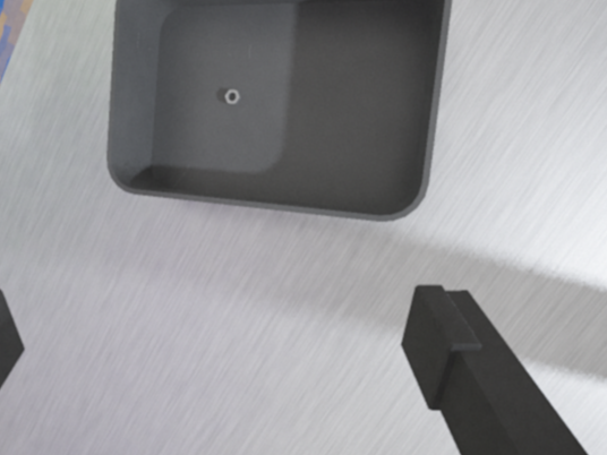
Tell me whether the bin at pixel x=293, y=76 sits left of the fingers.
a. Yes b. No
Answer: b. No
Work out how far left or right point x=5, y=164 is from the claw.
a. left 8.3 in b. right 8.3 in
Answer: a. left 8.3 in
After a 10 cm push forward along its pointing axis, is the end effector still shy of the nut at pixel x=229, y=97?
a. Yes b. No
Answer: a. Yes
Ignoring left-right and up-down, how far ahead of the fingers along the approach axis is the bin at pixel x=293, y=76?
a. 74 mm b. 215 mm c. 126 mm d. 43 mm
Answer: b. 215 mm
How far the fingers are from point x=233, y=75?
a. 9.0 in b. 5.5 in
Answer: a. 9.0 in
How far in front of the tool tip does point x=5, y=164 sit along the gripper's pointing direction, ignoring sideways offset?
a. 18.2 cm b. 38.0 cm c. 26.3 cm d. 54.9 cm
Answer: c. 26.3 cm
